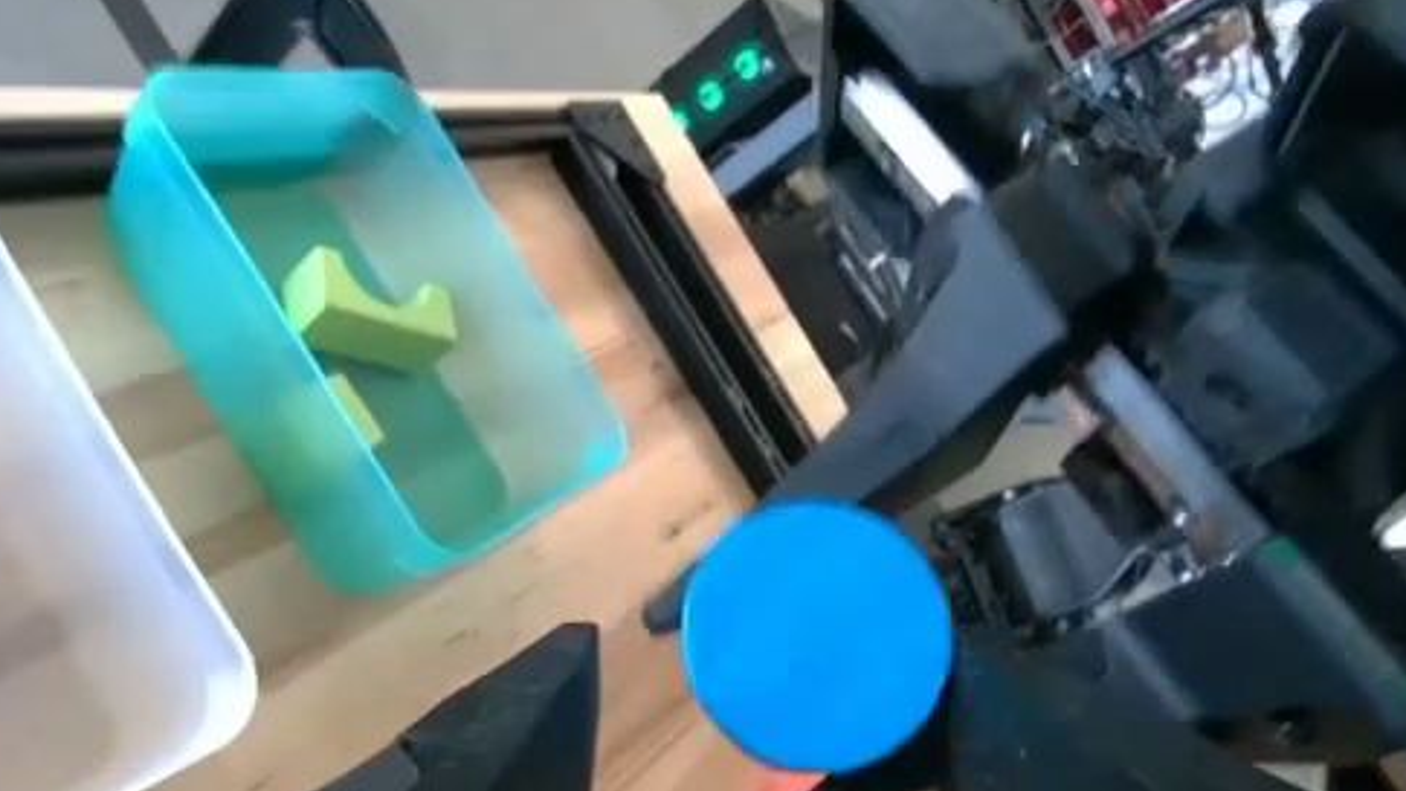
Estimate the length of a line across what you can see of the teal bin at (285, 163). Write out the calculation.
True size ≈ 13.7 cm
Edges: (200, 389), (489, 206)
Size in the image = √((489 - 200)² + (389 - 206)²) = 342 px
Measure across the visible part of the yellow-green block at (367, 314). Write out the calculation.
True size ≈ 6.7 cm
Edges: (284, 285), (451, 344)
Size in the image = √((451 - 284)² + (344 - 285)²) = 177 px
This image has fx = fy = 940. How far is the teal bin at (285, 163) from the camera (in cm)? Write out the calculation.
Depth = focal length · true size / size in the image = 940 · 13.7 / 342 = 37.7 cm
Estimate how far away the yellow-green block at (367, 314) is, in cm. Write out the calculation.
Depth = focal length · true size / size in the image = 940 · 6.7 / 177 = 35.6 cm
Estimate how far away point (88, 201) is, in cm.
32.7
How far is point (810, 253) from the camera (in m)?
2.29
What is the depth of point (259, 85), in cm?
32.8
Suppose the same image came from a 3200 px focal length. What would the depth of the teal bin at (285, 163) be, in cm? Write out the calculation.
Depth = focal length · true size / size in the image = 3200 · 13.7 / 342 = 128.2 cm
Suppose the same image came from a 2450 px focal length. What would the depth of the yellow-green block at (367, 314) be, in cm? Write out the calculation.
Depth = focal length · true size / size in the image = 2450 · 6.7 / 177 = 92.7 cm
